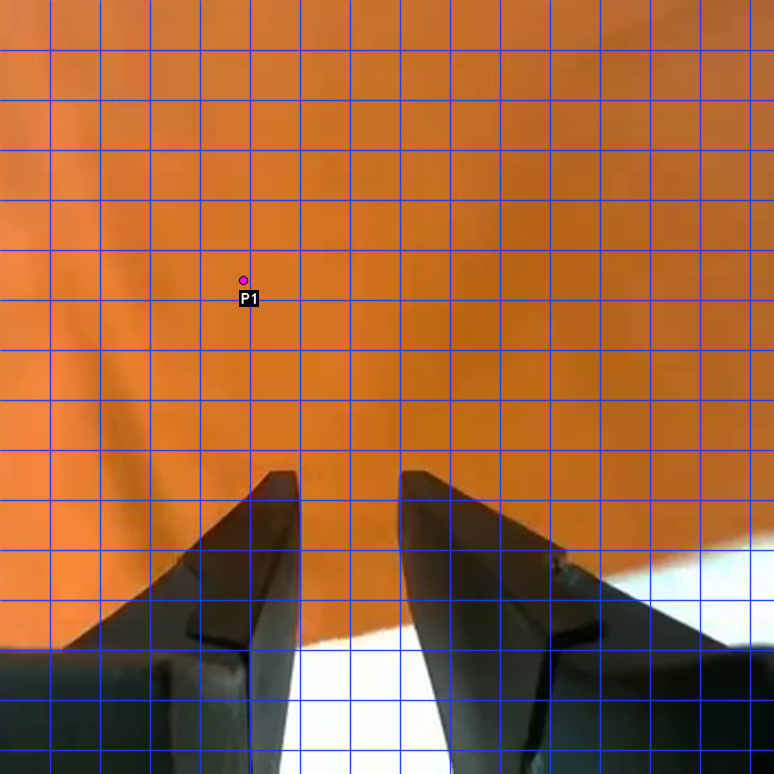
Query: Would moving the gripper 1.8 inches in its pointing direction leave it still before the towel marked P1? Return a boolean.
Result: True
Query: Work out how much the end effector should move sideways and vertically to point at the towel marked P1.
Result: 0.9 inches to the left and 0.8 inches up should do it.
